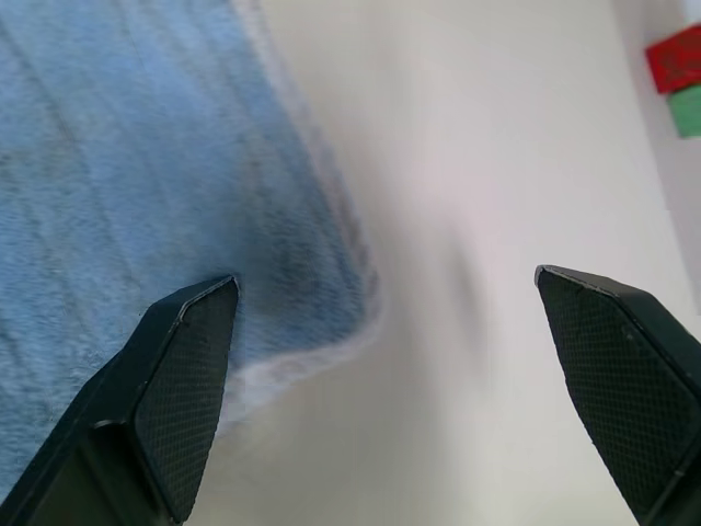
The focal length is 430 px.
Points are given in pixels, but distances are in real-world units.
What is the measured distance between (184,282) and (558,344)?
3.28 inches

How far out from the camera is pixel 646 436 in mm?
64

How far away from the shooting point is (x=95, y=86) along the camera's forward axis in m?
0.096

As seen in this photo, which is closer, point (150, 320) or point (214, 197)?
point (150, 320)

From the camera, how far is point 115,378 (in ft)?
0.198

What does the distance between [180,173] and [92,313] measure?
0.121 ft

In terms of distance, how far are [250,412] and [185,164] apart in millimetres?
60

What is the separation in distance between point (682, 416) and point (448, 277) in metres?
0.102

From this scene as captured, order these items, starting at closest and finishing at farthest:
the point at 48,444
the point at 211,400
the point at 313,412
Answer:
the point at 48,444 < the point at 211,400 < the point at 313,412

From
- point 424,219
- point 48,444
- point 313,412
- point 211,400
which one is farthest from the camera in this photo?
point 424,219

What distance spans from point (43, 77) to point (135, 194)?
3.0cm

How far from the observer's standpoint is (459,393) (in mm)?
148

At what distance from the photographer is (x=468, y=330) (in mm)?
158

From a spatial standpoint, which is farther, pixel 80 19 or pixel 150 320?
pixel 80 19

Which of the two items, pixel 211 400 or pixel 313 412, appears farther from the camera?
pixel 313 412

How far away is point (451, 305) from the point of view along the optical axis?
156 mm

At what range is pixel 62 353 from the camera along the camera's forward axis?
0.083 meters

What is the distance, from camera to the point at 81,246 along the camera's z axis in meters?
0.088

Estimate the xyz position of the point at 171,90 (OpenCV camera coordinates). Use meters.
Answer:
(-0.043, -0.042, 0.106)

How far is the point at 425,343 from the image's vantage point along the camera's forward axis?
0.467 ft

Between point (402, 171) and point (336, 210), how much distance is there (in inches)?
1.53

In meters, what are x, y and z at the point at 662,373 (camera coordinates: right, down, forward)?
(0.044, 0.016, 0.061)

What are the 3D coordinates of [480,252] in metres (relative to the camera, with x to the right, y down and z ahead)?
(0.053, -0.004, 0.172)
